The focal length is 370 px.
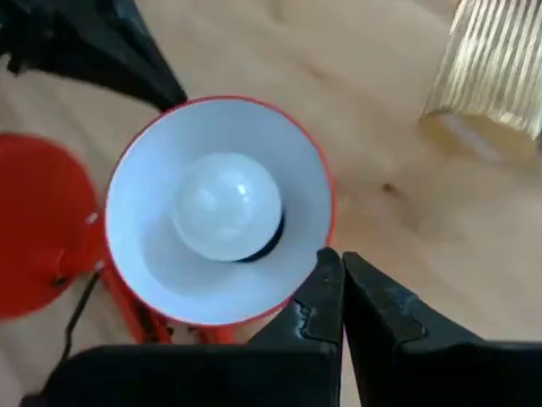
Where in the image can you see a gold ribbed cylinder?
(501, 57)

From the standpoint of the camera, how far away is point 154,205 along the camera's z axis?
0.215 m

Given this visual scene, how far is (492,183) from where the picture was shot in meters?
0.267

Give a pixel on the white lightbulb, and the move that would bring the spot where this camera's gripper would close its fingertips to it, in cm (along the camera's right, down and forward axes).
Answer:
(227, 204), offset (-4.3, -1.9, 8.0)

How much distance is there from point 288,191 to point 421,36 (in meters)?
0.221

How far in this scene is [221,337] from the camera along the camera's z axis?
0.298m

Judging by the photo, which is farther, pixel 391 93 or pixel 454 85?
pixel 391 93

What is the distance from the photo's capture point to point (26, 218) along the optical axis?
27.9 cm

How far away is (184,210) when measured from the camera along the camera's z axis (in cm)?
19.4

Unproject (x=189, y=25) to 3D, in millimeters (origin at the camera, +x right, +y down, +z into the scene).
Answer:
(-87, -192, 404)

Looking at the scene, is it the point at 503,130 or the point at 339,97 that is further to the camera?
the point at 339,97

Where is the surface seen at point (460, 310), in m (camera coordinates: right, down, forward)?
(0.141, 0.080, 0.256)

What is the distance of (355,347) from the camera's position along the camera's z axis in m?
0.085

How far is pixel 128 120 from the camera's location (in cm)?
40.3

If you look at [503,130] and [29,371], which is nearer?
[503,130]

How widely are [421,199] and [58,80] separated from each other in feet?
1.409

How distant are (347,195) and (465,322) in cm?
13.4

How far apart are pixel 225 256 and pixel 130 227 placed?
5.9 cm

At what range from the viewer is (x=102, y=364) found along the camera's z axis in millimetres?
36
